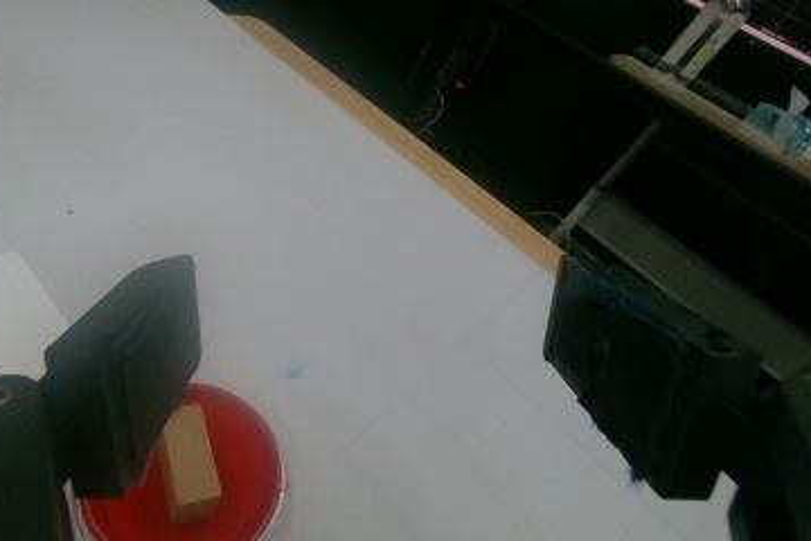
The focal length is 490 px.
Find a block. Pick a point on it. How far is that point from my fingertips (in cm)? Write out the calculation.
Where the fingertips would meet: pixel (373, 307), depth ≈ 11.2 cm
Block: pixel (190, 463), depth ≈ 16.5 cm
Forward = object depth − fingertip depth = 16.5 − 11.2 = 5.3 cm
Right of the fingertips ≈ -5.8 cm
Down from the fingertips ≈ 5.7 cm
Total distance = √(forward² + right² + down²) = √(5.3² + (-5.8)² + 5.7²) = 9.7 cm
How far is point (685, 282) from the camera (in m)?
1.448
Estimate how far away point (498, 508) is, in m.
0.241
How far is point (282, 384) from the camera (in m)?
0.246
